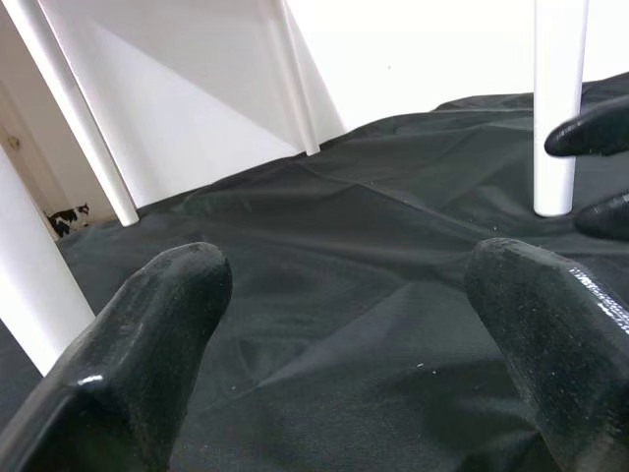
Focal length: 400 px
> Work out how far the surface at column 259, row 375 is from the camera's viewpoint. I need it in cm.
22.3 centimeters
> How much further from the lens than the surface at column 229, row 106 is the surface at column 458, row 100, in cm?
16.2 centimeters
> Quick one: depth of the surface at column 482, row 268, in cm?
9.5 centimeters
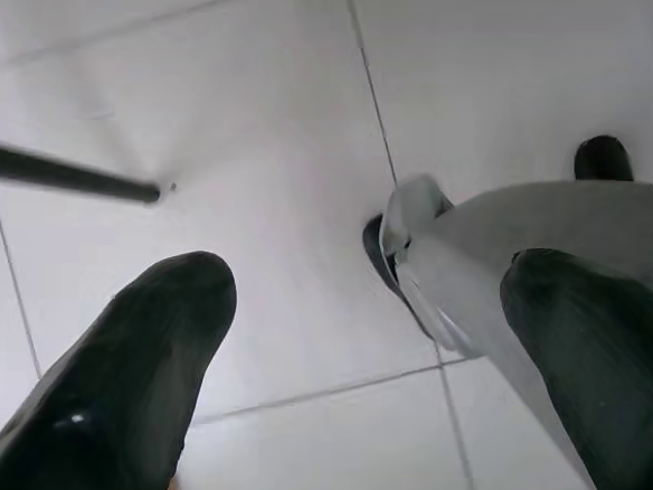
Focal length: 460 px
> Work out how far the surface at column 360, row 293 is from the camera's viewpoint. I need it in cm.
64.7 centimeters
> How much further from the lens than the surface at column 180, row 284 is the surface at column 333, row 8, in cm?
53.2 centimeters
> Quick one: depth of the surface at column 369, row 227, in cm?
63.1 centimeters
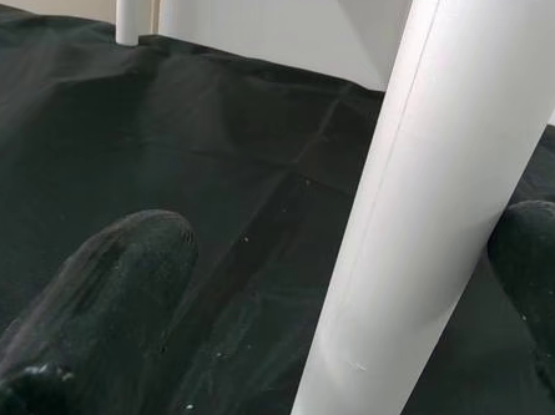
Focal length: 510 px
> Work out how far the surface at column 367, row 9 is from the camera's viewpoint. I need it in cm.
55.9 centimeters
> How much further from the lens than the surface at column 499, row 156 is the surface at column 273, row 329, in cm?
11.9 centimeters
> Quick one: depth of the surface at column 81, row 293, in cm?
6.9 centimeters
